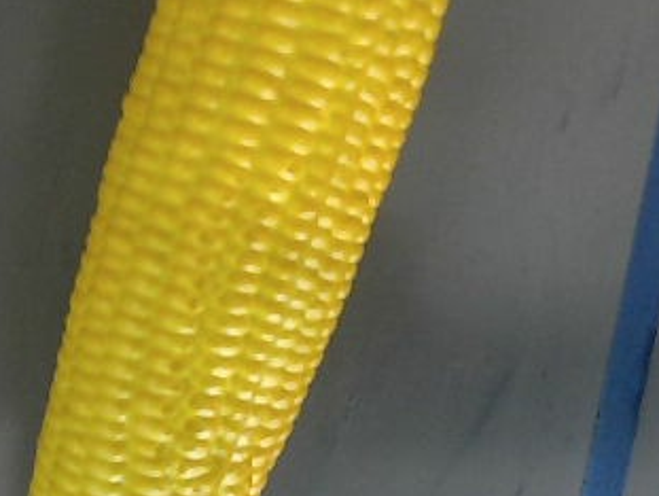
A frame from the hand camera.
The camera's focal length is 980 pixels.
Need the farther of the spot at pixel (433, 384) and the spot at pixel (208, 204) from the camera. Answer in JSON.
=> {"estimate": "spot at pixel (433, 384)"}
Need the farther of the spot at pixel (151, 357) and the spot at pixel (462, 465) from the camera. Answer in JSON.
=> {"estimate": "spot at pixel (462, 465)"}
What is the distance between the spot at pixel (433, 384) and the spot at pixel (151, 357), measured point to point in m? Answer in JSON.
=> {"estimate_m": 0.08}
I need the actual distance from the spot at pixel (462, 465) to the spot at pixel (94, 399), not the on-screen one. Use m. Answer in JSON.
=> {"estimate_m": 0.09}
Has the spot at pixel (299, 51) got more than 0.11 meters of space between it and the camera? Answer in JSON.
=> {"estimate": true}
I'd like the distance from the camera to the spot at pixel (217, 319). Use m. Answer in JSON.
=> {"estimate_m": 0.17}
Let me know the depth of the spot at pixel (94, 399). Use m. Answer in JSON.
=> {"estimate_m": 0.17}
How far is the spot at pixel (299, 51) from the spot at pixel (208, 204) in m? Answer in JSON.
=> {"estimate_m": 0.03}
